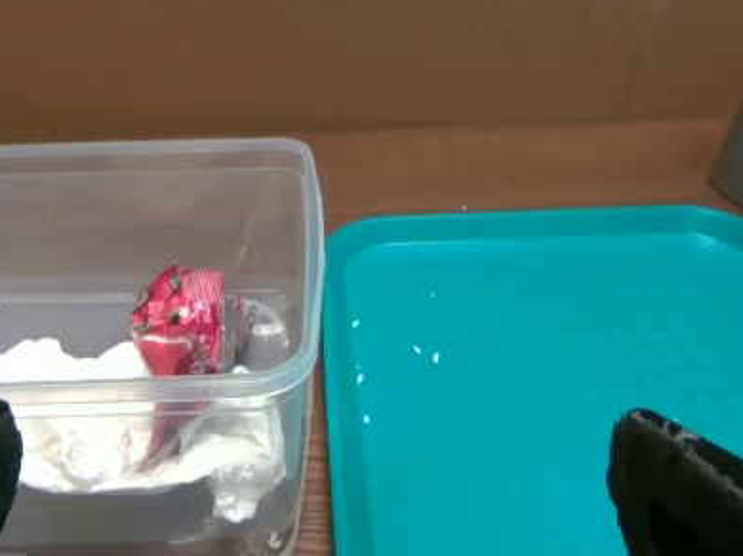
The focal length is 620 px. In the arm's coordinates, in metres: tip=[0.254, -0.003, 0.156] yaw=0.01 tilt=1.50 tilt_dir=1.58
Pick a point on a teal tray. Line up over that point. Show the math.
Teal tray: pixel (521, 324)
Going straight down, the gripper lands: below the picture
Error right in the picture ≈ 0.115 m
Error up in the picture ≈ 0.213 m
Picture right, in the arm's axes = (cos(yaw), sin(yaw)) = (cos(0.01), sin(0.01)) = (1.000, 0.010)
Picture up, in the arm's axes = (-sin(yaw), cos(yaw)) = (-0.010, 1.000)
Move = error right × picture right + error up × picture up = 0.115 × (1.000, 0.010) + 0.213 × (-0.010, 1.000) = (0.113, 0.214) m
New position = tip + move = (0.254, -0.003) + (0.113, 0.214) = (0.367, 0.211) m
Distance to move = √(0.113² + 0.214²) = 0.242 m
Lined up before moving (within 0.02 m)? 0.242 ≥ 0.02, so no
